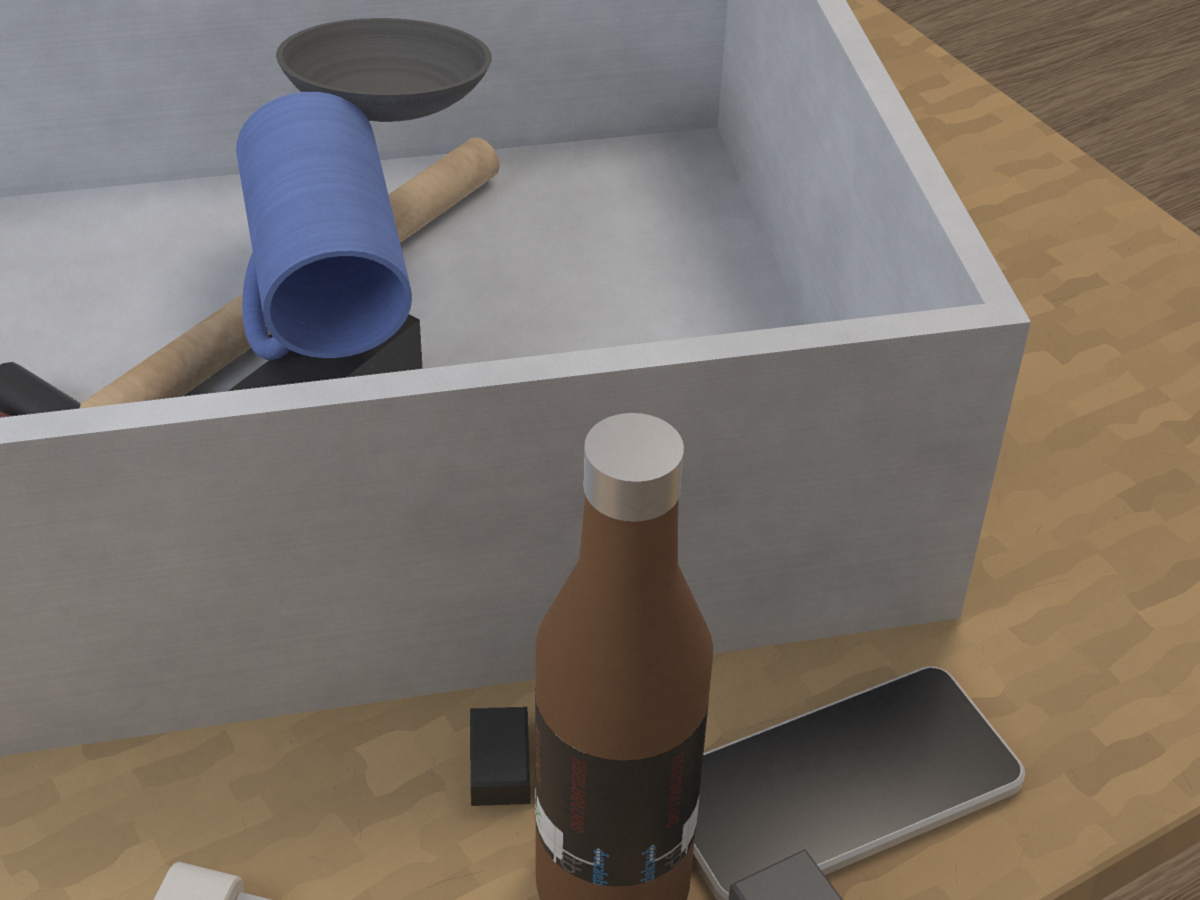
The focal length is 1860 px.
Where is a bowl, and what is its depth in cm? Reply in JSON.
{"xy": [386, 65], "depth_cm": 94.2}
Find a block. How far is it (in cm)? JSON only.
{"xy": [499, 756], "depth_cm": 74.2}
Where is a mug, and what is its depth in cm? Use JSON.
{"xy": [312, 217], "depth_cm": 80.2}
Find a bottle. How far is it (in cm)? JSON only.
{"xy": [622, 684], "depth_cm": 59.9}
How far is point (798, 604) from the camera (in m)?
0.792
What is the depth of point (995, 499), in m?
0.876
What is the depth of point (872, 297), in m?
0.845
